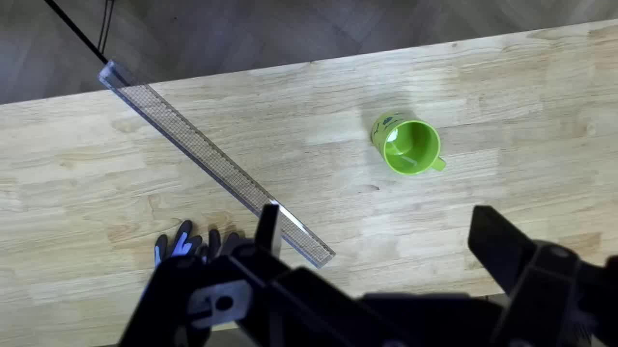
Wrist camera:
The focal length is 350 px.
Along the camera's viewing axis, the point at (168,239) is sixty-seven centimetres out.
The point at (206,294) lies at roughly eleven centimetres from the camera.
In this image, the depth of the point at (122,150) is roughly sixty-one centimetres.
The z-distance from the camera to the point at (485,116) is sixty-one centimetres.
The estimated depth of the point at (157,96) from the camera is fifty-eight centimetres.
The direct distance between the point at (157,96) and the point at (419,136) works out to forty-four centimetres.
